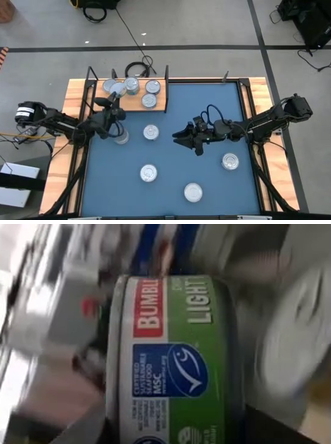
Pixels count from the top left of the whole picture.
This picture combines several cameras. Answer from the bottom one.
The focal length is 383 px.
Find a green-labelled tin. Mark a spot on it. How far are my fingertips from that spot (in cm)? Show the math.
Where the fingertips would meet: pixel (180, 418), depth ≈ 11.0 cm
Green-labelled tin: pixel (175, 402), depth ≈ 8.9 cm
Forward = object depth - fingertip depth = 8.9 - 11.0 = -2.1 cm
Right of the fingertips ≈ -0.3 cm
Down from the fingertips ≈ -0.7 cm
Straight-line distance = sqrt(forward^2 + right^2 + down^2) = sqrt((-2.1)^2 + (-0.3)^2 + (-0.7)^2) = 2.2 cm
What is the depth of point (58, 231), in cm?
424.0
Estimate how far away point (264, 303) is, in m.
2.731
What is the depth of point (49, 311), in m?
4.054
